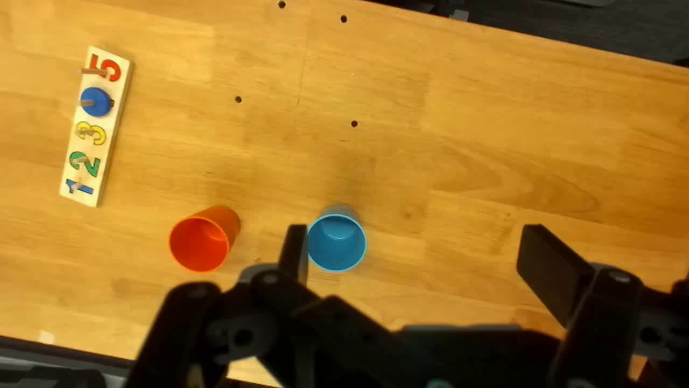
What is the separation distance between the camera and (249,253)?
592mm

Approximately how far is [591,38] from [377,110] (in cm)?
111.7

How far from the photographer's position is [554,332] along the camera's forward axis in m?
0.598

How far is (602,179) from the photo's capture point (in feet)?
1.756

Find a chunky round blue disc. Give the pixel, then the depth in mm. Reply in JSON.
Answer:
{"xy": [99, 106], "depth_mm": 533}

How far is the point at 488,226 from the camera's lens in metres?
0.561

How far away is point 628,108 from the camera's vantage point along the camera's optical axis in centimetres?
51.1

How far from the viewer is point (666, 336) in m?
0.112

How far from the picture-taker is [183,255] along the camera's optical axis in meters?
0.523

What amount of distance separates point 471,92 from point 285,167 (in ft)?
0.887

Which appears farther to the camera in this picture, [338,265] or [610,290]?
[338,265]

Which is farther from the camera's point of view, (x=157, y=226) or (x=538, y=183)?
(x=157, y=226)

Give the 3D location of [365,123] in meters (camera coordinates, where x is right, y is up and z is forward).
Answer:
(0.027, 0.098, 0.534)

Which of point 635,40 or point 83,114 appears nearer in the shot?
point 83,114

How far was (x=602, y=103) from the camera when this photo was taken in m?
0.511

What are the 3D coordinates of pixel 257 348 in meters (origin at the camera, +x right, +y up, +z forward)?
(-0.025, -0.044, 0.113)

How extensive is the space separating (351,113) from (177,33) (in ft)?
0.822

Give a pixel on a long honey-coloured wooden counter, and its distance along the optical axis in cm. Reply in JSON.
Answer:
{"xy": [484, 118], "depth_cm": 52.4}

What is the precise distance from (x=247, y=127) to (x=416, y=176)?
24.2 cm
